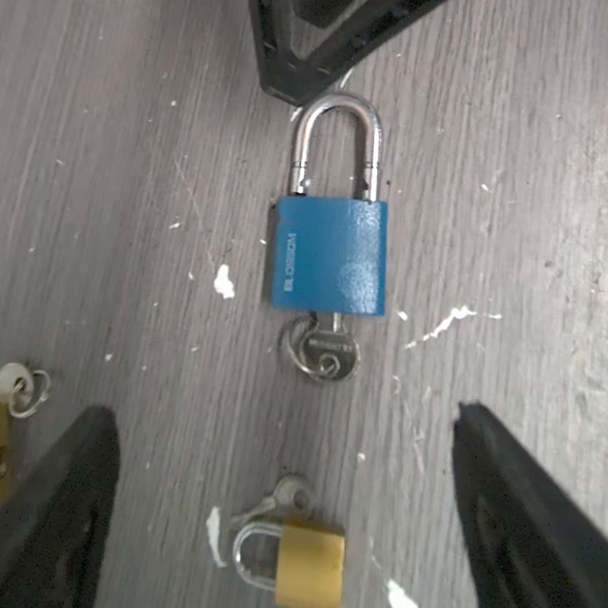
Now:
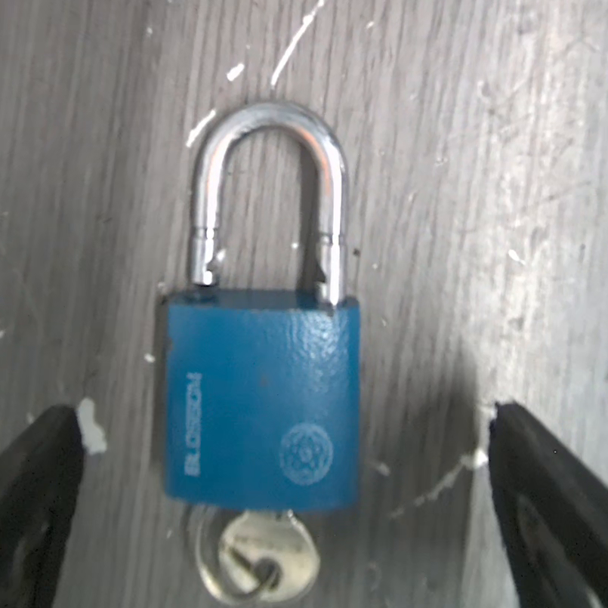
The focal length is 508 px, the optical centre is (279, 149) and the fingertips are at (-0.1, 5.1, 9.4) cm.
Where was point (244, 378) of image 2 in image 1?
[320, 236]
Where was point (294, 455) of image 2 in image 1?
[347, 281]
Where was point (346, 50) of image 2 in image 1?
[384, 68]
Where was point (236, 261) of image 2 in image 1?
[316, 185]
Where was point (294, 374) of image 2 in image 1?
[348, 235]
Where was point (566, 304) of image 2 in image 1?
[518, 217]
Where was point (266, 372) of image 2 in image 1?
[333, 233]
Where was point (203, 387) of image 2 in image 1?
[297, 241]
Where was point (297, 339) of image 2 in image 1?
[351, 215]
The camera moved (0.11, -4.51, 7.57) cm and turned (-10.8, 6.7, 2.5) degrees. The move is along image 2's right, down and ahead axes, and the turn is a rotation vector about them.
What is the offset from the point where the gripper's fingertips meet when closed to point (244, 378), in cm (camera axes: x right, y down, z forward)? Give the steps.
Same point in image 1: (320, 236)
Lens distortion: small
With the camera's turn undone = (320, 236) rotated by (10.8, -6.7, -2.5) degrees = (262, 139)
Parallax in y = 139 - 378 = -239 px
Pixels from centre = 139 - 149 = -10 px
Depth = (focal length * move down - pixels from centre * move ahead) / parallax = (508 * (-4.51) - (-10) * 7.57) / (-239) = (-2291.08 - (-75.7)) / (-239) = -2215.38 / (-239) = 9.3 cm
Right of the camera ~ -0.6 cm
Down from the camera ~ 3.9 cm
From the fingertips = (right, down, depth) - fingertips = (-0.6, 3.9, 9.3) - (-0.1, 5.1, 9.4) = (-0.5, -1.2, -0.1) cm
If I closed now, would that point be between the fingertips? maybe
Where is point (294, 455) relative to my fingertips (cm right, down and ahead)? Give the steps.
Same point in image 1: (347, 281)
Lens distortion: small
With the camera's turn undone = (347, 281) rotated by (10.8, -6.7, -2.5) degrees = (289, 180)
Parallax in y = 180 - 455 = -275 px
Pixels from centre = 180 - 149 = 31 px
Depth = (focal length * move down - pixels from centre * move ahead) / parallax = (508 * (-4.51) - 31 * 7.57) / (-275) = (-2291.08 - 234.67) / (-275) = -2525.75 / (-275) = 9.2 cm
Right of the camera ~ 0.3 cm
Down from the camera ~ 5.2 cm
From the fingertips = (right, down, depth) - fingertips = (0.3, 5.2, 9.2) - (-0.1, 5.1, 9.4) = (0.4, 0.1, -0.2) cm
If I closed now, would that point be between the fingertips? yes
